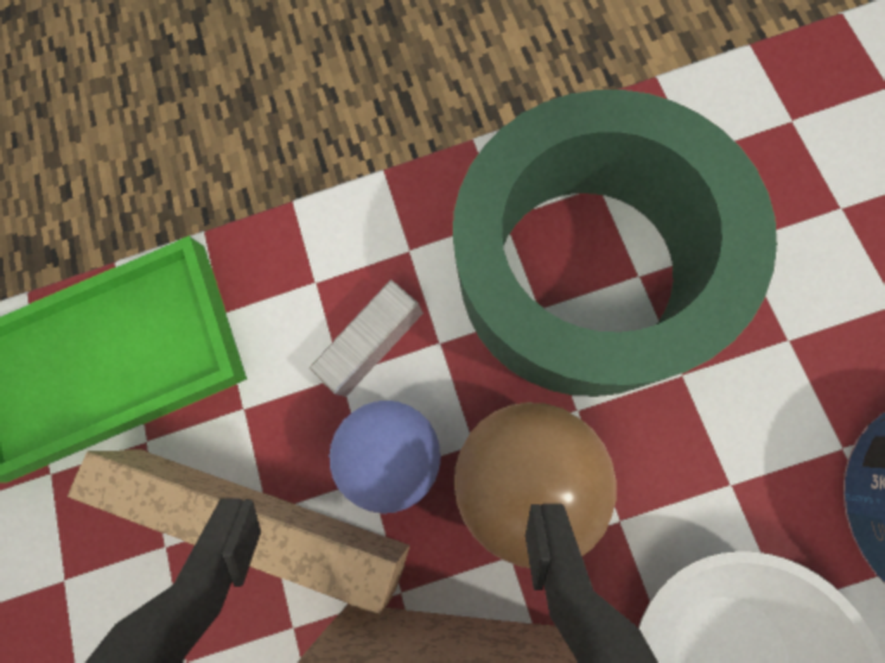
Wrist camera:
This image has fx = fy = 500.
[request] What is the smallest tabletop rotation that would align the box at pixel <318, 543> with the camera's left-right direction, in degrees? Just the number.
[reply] 17
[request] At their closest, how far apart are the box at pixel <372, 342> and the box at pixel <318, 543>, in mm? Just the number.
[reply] 49
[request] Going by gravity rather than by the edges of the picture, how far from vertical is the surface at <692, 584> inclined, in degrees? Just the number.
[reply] 40
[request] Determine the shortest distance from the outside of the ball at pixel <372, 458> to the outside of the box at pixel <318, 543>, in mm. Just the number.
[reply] 12
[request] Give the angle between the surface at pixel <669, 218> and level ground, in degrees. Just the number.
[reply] 90
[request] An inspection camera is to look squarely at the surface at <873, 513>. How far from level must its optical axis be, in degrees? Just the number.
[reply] 0
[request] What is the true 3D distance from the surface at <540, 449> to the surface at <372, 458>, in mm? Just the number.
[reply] 58
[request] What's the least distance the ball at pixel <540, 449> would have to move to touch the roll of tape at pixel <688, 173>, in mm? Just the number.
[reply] 9
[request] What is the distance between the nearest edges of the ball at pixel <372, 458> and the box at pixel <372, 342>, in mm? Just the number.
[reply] 12
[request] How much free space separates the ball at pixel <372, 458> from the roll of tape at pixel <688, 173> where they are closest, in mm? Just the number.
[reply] 39
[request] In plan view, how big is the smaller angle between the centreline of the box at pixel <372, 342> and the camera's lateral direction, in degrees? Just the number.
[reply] 48
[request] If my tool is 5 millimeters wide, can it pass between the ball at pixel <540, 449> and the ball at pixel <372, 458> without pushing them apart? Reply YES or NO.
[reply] YES.
